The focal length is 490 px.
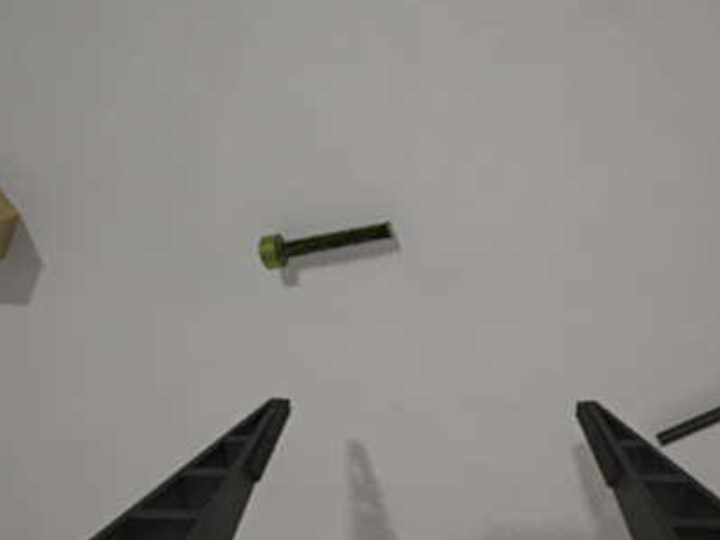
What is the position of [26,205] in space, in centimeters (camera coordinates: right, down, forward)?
(-11.2, -2.2, 18.3)

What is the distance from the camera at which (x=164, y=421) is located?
204 millimetres

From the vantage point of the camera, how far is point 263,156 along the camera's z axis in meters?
0.16

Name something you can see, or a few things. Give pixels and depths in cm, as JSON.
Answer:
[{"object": "bolt", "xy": [330, 240], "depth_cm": 16.0}]

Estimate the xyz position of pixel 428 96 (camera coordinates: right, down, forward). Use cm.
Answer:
(2.2, -5.3, 14.8)

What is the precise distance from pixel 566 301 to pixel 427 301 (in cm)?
4.8

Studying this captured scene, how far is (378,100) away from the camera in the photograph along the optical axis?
5.94 inches

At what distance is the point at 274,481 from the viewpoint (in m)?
0.21

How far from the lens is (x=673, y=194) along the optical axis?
14.4 centimetres

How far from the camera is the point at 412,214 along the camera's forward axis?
161 millimetres

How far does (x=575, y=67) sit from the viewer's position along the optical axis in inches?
5.43

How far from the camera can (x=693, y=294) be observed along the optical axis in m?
0.15
